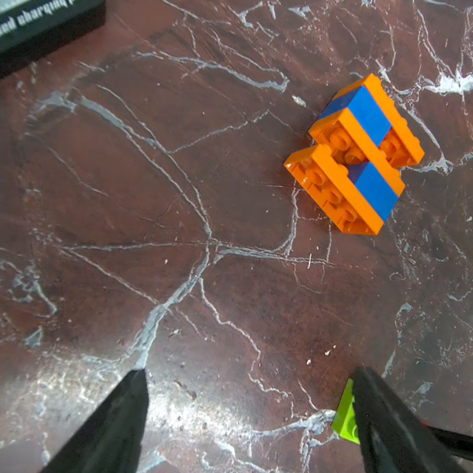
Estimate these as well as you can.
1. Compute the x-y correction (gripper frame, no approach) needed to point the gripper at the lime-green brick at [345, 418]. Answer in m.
0.064 m right and 0.123 m down
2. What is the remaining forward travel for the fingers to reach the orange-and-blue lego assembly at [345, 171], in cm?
~11.1 cm
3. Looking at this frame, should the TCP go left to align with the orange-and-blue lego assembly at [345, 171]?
No
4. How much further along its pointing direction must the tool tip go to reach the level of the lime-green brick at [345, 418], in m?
~0.062 m
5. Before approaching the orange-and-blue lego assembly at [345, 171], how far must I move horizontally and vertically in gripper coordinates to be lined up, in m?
0.057 m right and 0.021 m up
